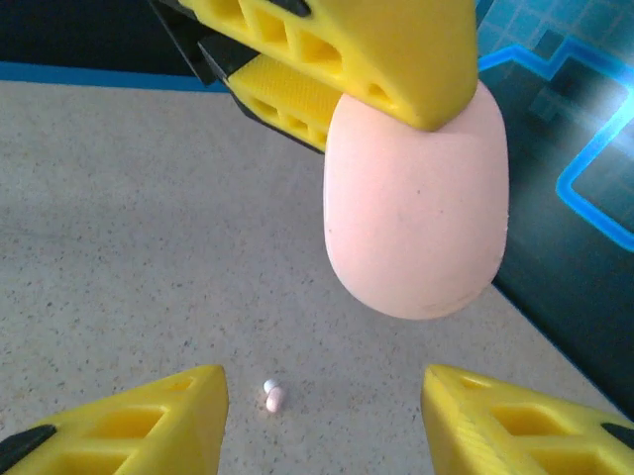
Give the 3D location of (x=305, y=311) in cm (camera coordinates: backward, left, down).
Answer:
(-40.5, 1.3, 7.3)

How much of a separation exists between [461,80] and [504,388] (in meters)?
0.06

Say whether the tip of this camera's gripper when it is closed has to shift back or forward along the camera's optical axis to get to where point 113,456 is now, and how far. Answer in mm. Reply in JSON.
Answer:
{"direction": "back", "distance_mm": 36}

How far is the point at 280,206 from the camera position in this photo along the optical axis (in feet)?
1.71

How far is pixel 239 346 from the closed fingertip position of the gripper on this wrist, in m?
0.27

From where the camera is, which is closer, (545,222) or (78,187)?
(78,187)

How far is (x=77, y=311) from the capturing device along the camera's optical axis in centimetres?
32.1

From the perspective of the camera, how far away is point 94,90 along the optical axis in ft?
1.86

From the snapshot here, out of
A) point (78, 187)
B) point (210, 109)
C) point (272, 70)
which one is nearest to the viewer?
point (272, 70)

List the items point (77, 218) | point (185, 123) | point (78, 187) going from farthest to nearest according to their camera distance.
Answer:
1. point (185, 123)
2. point (78, 187)
3. point (77, 218)

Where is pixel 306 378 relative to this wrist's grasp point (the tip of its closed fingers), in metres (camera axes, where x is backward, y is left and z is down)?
(-0.256, 0.012, 0.089)

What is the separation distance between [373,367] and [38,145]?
1.482 ft

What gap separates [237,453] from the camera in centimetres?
28.5

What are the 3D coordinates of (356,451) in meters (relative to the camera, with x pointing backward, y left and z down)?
(-0.317, -0.031, 0.173)

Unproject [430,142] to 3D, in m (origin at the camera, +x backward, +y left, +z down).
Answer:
(-0.082, -0.024, -0.021)

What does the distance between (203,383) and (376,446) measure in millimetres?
295

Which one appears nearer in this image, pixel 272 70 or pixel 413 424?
pixel 272 70

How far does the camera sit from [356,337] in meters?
0.40

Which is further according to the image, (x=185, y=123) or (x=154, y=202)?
(x=185, y=123)

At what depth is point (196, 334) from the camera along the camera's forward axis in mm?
343

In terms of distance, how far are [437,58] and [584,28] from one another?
521mm

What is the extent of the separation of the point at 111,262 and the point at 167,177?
15.3 cm

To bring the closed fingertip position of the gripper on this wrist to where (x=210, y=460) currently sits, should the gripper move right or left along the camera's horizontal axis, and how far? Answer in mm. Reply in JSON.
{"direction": "left", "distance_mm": 24}

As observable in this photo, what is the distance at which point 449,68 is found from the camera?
0.07 m

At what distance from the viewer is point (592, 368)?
49.9 centimetres

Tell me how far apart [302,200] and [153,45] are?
0.39 m

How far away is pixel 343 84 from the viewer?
0.257ft
